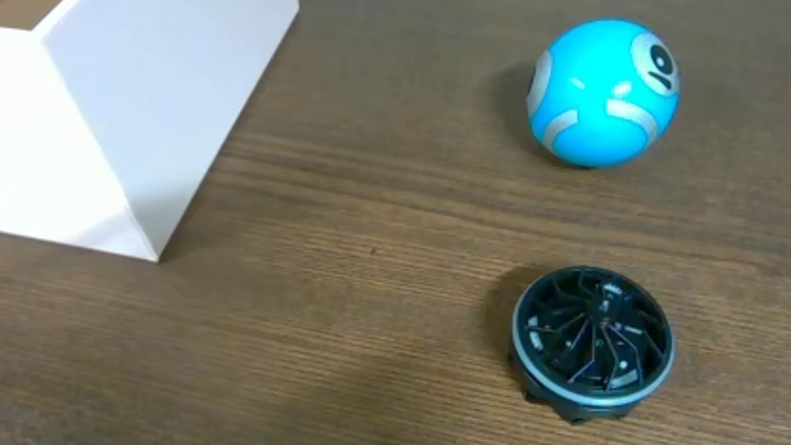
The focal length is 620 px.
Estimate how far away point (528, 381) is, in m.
0.204
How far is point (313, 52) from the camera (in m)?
0.332
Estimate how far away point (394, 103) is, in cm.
30.5
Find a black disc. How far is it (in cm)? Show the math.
Position in the image: (591, 339)
Edges: (514, 348), (672, 333)
Apparent span = √((672 − 514)² + (348 − 333)²) = 159 px
Actual span ≈ 5.2 cm
Distance from the camera = focal length × actual span ÷ apparent span = 620 × 5.2 ÷ 159 = 20.3 cm
